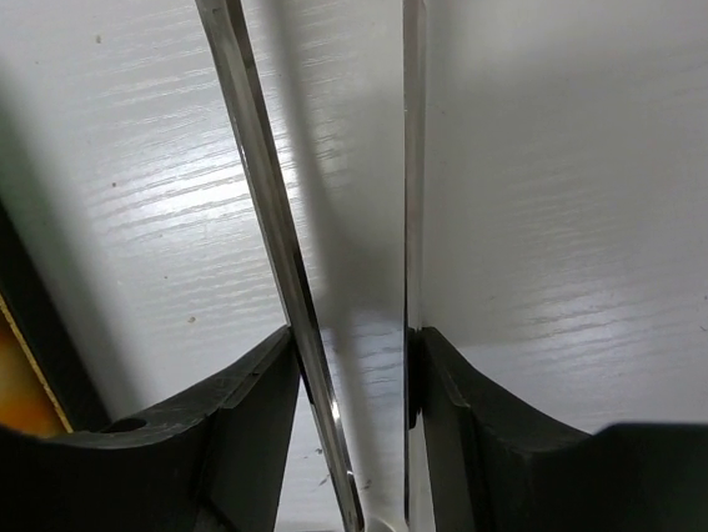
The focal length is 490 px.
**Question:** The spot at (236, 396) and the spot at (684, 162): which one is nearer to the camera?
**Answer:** The spot at (236, 396)

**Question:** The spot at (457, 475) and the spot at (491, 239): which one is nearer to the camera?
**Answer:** The spot at (457, 475)

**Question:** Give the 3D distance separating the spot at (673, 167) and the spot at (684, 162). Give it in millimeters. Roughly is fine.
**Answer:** 3mm

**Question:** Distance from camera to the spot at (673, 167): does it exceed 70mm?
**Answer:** Yep

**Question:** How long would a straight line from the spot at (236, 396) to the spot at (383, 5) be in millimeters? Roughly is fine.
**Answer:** 95mm

